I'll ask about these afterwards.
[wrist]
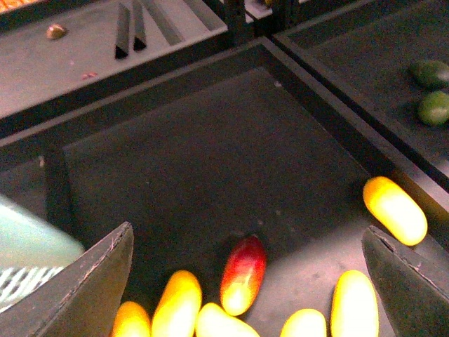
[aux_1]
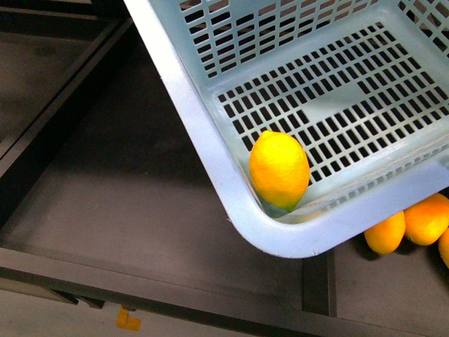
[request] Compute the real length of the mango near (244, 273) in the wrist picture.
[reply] My estimate is 12.3 cm.
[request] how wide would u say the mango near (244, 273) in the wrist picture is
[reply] Roughly 6.0 cm.
